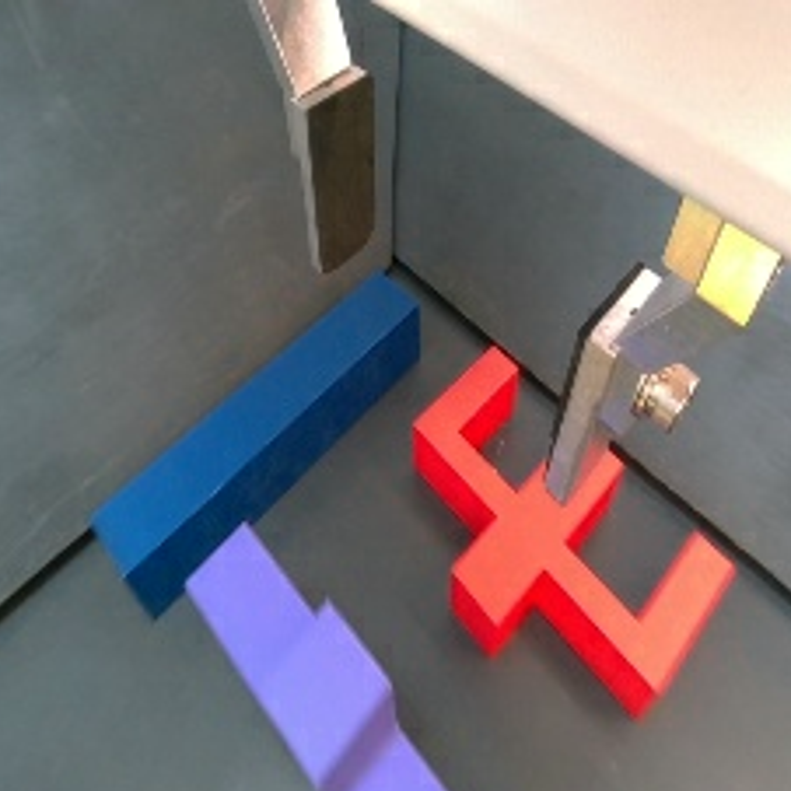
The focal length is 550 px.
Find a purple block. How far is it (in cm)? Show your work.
Position in the image: (327, 698)
Opposite edges: (298, 762), (392, 701)
Apparent size = √((392 - 298)² + (762 - 701)²) = 112 px
Real size ≈ 3.1 cm
Distance from the camera = focal length · real size / apparent size = 550 · 3.1 / 112 = 15.2 cm
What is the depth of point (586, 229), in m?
0.323
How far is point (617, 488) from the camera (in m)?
0.316
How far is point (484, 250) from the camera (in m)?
0.364
